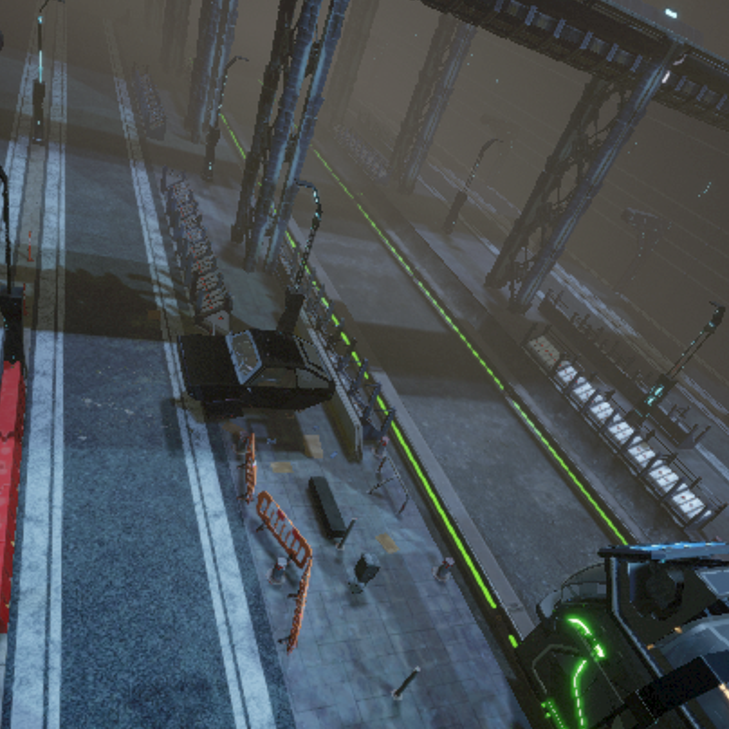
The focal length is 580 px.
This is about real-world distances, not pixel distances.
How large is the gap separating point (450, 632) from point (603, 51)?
2189cm

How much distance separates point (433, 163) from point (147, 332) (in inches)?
1599

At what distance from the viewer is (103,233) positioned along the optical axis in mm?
22363

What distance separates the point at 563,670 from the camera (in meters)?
11.3

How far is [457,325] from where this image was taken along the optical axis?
28681mm

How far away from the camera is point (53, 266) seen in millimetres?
19297

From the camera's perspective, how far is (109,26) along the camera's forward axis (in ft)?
173

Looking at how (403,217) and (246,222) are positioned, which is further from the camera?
(403,217)

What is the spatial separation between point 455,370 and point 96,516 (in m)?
17.1

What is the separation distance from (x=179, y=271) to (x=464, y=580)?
1499cm

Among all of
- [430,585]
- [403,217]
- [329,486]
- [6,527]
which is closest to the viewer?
[6,527]

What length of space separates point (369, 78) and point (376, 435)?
7014cm

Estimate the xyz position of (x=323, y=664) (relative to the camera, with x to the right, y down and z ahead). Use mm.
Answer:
(-822, 6039, 10763)

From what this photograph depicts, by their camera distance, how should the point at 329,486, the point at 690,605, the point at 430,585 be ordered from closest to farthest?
1. the point at 690,605
2. the point at 430,585
3. the point at 329,486

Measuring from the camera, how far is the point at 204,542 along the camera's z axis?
12.2 m

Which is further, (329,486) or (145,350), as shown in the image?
(145,350)

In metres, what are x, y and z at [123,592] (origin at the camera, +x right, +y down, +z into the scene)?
(-4.75, 4.50, 10.56)

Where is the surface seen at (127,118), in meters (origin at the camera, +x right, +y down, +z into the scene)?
(-13.58, -13.61, 34.49)

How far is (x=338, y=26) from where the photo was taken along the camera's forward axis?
20018 millimetres

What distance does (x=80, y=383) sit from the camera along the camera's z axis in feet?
49.5

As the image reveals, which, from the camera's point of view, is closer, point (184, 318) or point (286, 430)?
point (286, 430)

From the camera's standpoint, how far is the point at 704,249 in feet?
118

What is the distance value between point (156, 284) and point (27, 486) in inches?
405
